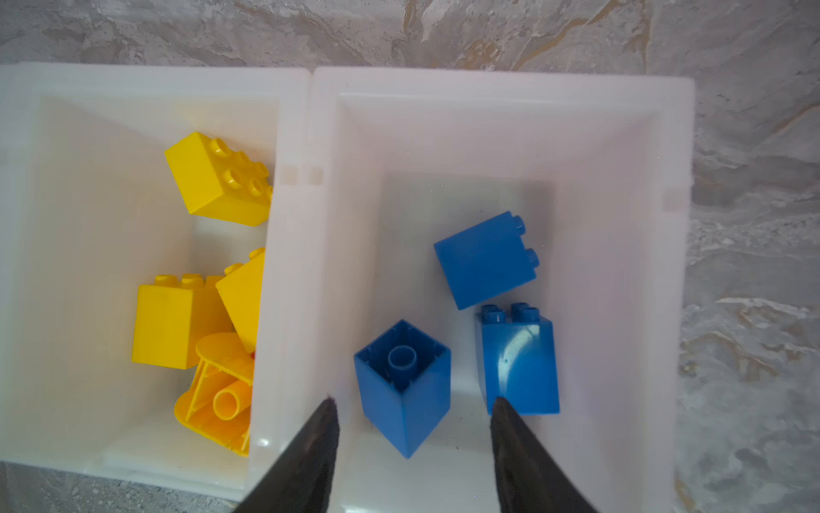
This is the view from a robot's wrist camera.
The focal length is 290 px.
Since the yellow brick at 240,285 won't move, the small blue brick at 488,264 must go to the left in the image to meet it.
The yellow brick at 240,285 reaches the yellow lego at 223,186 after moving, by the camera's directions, 0 cm left, 5 cm up and 1 cm back.
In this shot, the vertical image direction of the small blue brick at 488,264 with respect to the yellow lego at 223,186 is down.
